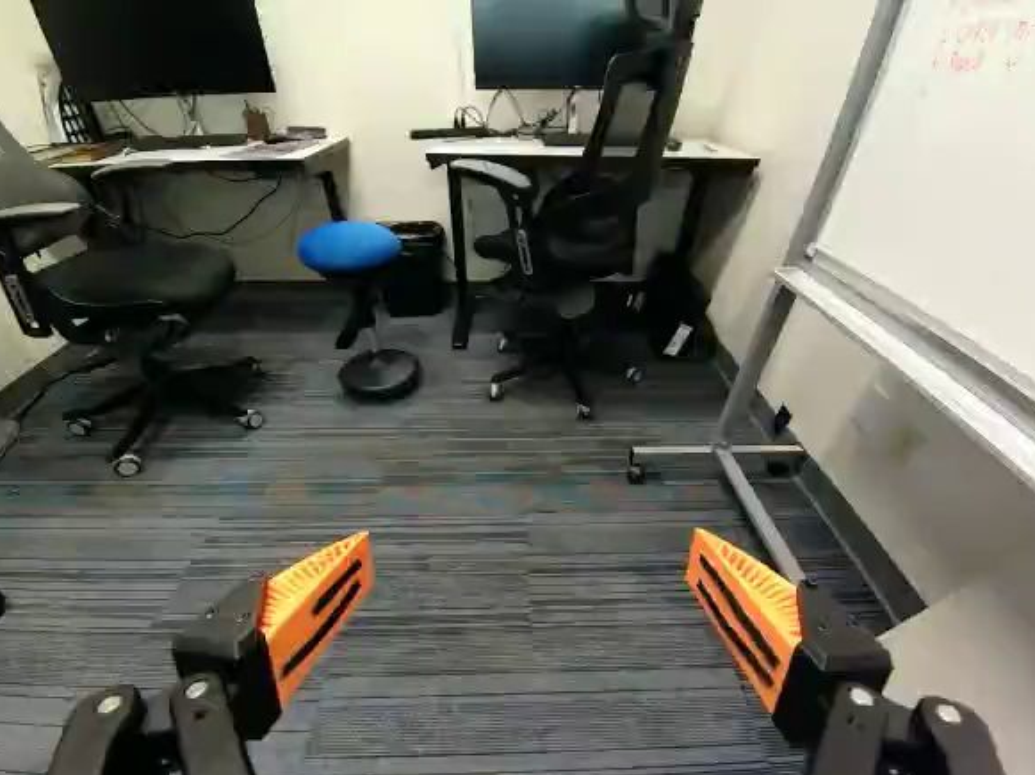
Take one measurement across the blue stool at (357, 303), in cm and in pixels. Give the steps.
Real size ≈ 60.7 cm
Edges: (344, 222), (374, 399)
Size in the image = √((374 - 344)² + (399 - 222)²) = 180 px
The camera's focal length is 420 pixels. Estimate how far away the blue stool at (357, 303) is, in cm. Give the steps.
Distance = focal length · real size / size in the image = 420 · 60.7 / 180 = 141.6 cm
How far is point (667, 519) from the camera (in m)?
1.25
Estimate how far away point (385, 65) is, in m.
1.69
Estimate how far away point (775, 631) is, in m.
0.12
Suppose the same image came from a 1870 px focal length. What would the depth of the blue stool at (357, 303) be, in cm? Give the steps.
Distance = focal length · real size / size in the image = 1870 · 60.7 / 180 = 630.6 cm
